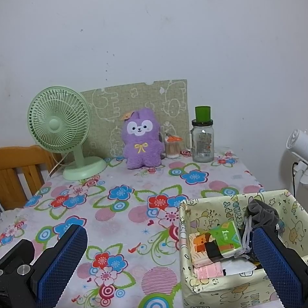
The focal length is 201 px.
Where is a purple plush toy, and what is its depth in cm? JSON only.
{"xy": [141, 138], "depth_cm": 66.0}
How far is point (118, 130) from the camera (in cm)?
76.2
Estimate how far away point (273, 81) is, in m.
0.694
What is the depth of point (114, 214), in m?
0.453
